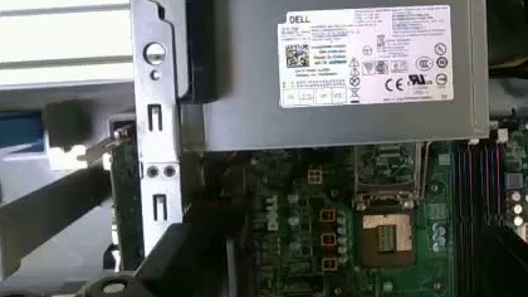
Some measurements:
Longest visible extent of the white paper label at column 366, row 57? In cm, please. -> approx. 7.8 cm
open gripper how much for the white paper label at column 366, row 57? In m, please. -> approx. 0.043 m
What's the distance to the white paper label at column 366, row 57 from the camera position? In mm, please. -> approx. 223 mm
